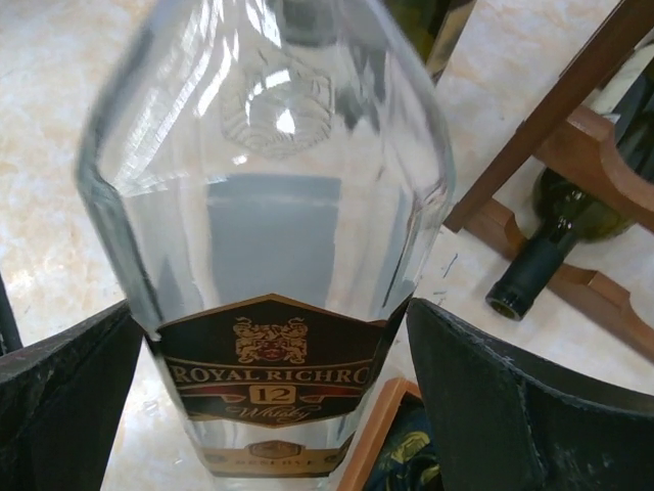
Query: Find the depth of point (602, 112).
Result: 35.2 cm
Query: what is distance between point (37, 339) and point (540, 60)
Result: 52.1 cm
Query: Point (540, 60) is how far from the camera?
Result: 45.5 cm
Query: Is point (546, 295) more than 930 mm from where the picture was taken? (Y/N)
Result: N
